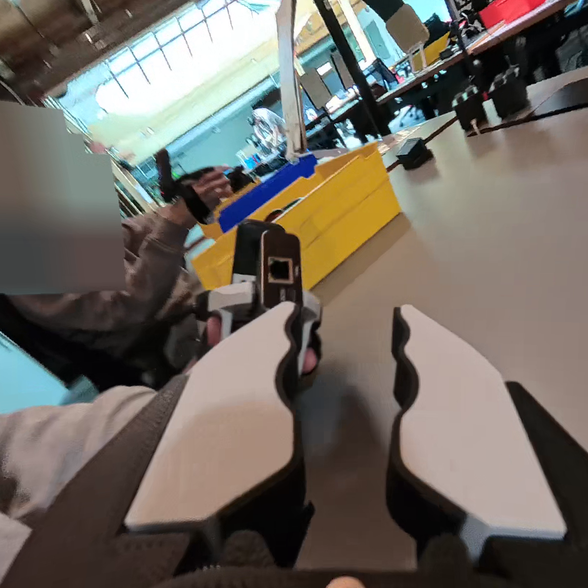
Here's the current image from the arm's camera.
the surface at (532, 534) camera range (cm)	5
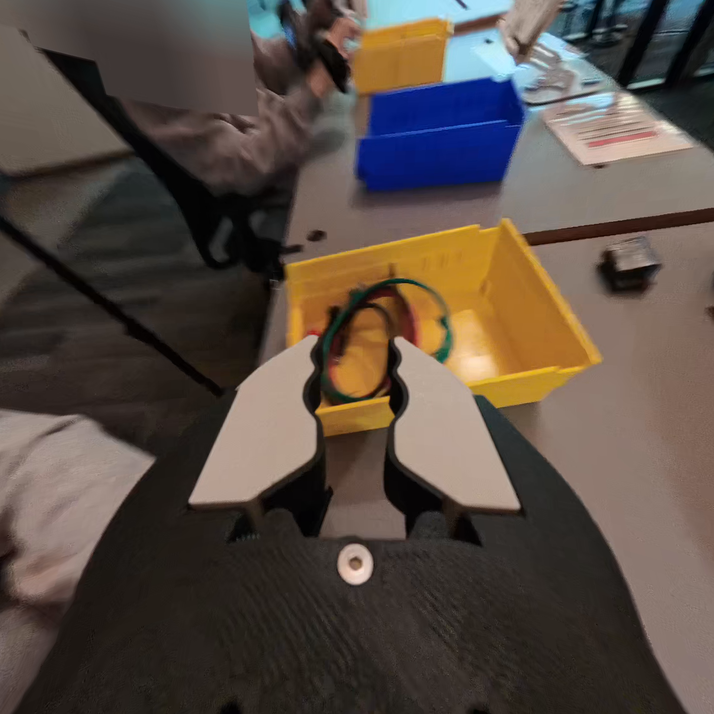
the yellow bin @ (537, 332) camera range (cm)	33
